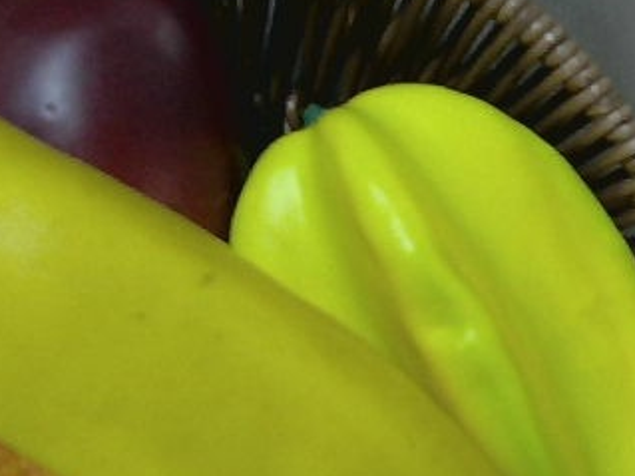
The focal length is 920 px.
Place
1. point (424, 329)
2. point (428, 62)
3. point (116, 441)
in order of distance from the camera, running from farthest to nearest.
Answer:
point (428, 62) → point (424, 329) → point (116, 441)

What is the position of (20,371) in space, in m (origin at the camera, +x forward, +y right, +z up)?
(0.115, -0.036, -0.016)

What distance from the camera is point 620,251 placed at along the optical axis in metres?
0.168

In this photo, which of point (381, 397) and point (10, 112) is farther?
point (10, 112)

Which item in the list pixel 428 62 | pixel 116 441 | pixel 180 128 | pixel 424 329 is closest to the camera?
pixel 116 441

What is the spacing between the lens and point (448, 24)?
177 mm

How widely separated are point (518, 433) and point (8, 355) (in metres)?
0.078

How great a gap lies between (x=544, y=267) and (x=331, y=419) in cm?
6.2

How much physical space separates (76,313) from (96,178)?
0.066 feet

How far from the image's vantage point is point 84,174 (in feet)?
0.404

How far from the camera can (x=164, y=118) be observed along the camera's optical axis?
163mm

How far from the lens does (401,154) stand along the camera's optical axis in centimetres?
15.7

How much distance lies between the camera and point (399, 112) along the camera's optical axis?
0.537 feet

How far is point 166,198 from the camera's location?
16.4 centimetres

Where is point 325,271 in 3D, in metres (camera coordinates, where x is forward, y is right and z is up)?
(0.150, 0.001, -0.006)

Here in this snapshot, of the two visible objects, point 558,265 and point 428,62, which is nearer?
point 558,265

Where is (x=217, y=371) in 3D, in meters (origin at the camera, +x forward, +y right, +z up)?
(0.113, -0.012, -0.016)

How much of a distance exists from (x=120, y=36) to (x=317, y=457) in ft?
0.285

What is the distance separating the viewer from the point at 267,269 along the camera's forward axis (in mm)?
152

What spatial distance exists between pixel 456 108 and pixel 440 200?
2.0cm

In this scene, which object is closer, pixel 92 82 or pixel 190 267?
pixel 190 267

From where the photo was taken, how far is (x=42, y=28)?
0.536 ft

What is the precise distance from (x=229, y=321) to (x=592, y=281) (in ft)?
0.253
